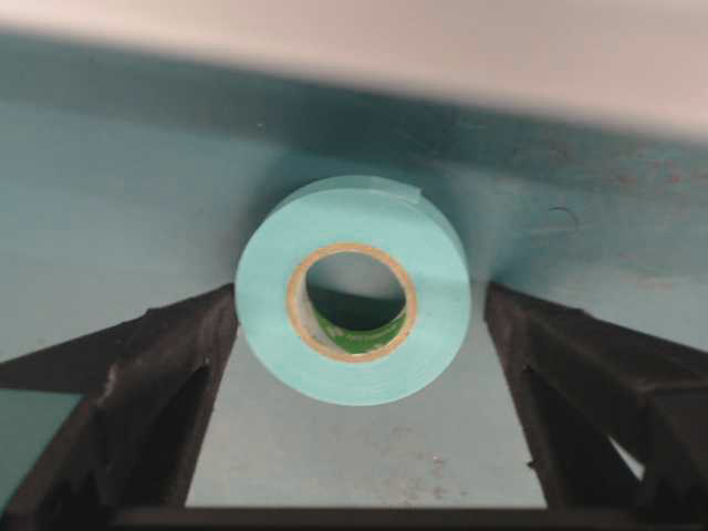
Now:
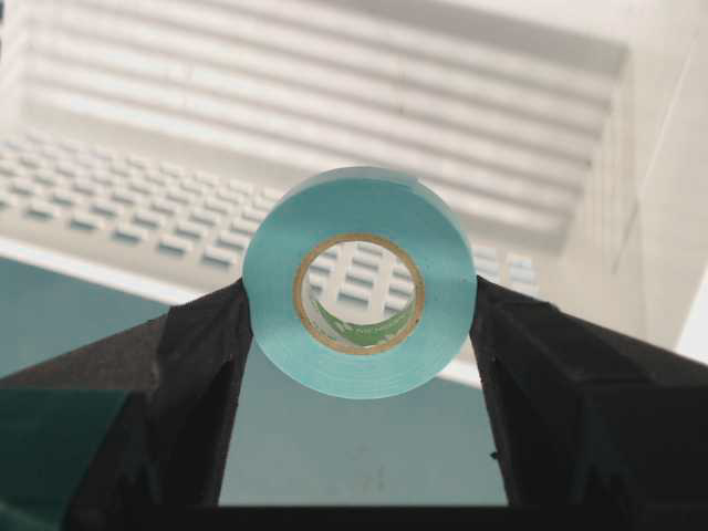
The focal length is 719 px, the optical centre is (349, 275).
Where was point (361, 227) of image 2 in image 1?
moved
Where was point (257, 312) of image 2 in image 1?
moved
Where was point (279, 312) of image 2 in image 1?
moved
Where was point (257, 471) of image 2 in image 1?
[211, 478]
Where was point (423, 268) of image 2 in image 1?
moved
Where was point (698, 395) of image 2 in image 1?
on the gripper
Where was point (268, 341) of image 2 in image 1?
moved
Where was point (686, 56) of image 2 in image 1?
out of view
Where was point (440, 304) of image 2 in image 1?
moved
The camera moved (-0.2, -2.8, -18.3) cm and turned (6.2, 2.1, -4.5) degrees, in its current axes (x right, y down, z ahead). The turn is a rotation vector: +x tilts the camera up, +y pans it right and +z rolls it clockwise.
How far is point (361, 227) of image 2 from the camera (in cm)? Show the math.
Match in image 1: it moved, so can't triangulate
Depth ≈ 15.0 cm
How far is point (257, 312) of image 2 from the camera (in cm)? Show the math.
Match in image 1: it moved, so can't triangulate
Depth ≈ 15.6 cm
